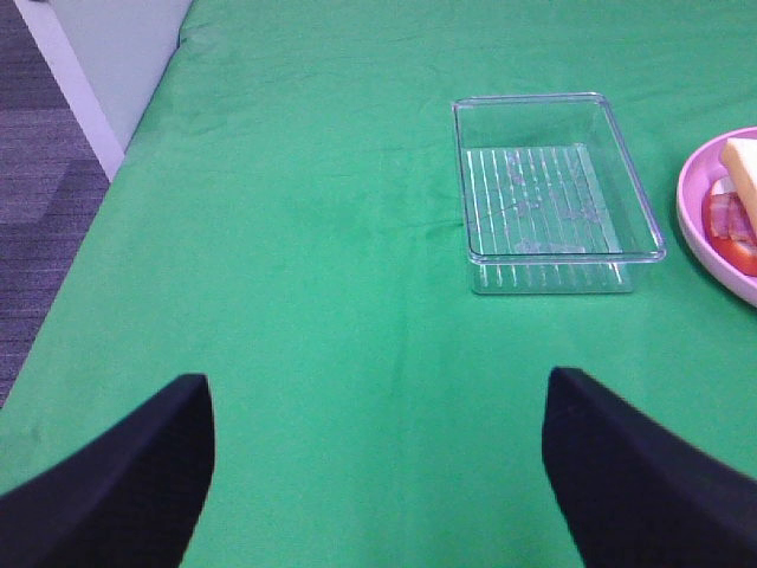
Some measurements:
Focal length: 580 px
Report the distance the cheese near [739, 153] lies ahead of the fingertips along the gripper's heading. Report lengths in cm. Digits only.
35
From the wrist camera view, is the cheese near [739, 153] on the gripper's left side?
No
